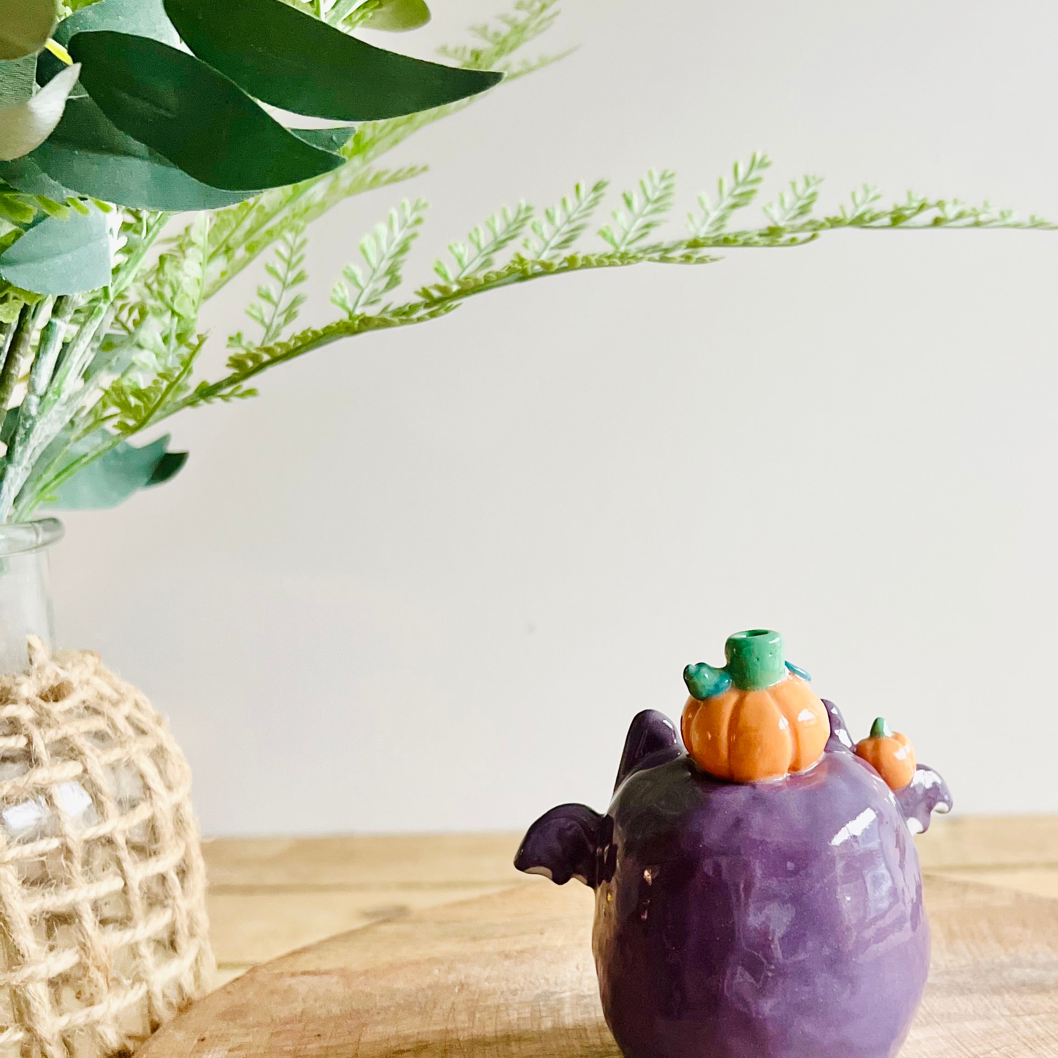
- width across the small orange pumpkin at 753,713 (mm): 24
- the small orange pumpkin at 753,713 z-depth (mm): 377
